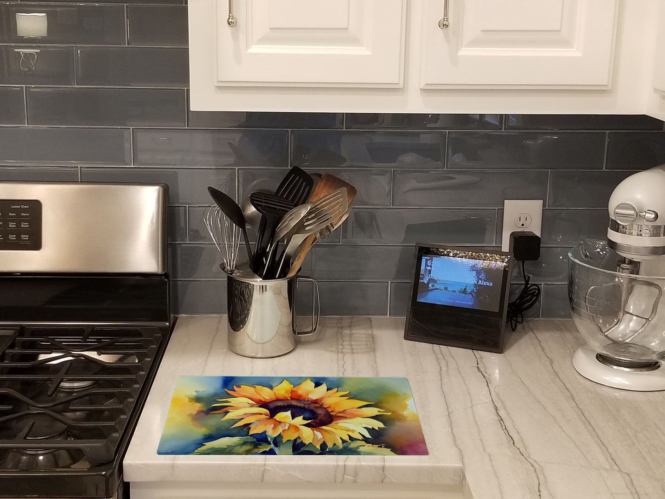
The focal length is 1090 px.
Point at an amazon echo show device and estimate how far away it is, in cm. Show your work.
Position in the image: (459, 297)
Edge pixels: (452, 246), (465, 346)
Apparent size = sqrt((465 - 452)^2 + (346 - 246)^2) = 101 px
True size: about 18.2 cm
Distance from the camera = focal length * true size / apparent size = 1090 * 18.2 / 101 = 196.4 cm
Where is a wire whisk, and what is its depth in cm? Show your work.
Position in the image: (223, 236)
Edge pixels: (212, 205), (234, 269)
Apparent size = sqrt((234 - 212)^2 + (269 - 205)^2) = 68 px
True size: about 12.8 cm
Distance from the camera = focal length * true size / apparent size = 1090 * 12.8 / 68 = 205.2 cm
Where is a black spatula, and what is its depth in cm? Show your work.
Position in the image: (267, 221)
Edge pixels: (258, 268), (273, 194)
Apparent size = sqrt((273 - 258)^2 + (268 - 194)^2) = 76 px
True size: about 12.9 cm
Distance from the camera = focal length * true size / apparent size = 1090 * 12.9 / 76 = 185.0 cm
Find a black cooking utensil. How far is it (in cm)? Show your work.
Position in the image: (232, 214)
Edge pixels: (213, 187), (253, 258)
Apparent size = sqrt((253 - 213)^2 + (258 - 187)^2) = 81 px
True size: about 14.1 cm
Distance from the camera = focal length * true size / apparent size = 1090 * 14.1 / 81 = 189.7 cm
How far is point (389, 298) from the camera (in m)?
2.10
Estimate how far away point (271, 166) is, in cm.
202.3
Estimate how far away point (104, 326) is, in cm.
202.1
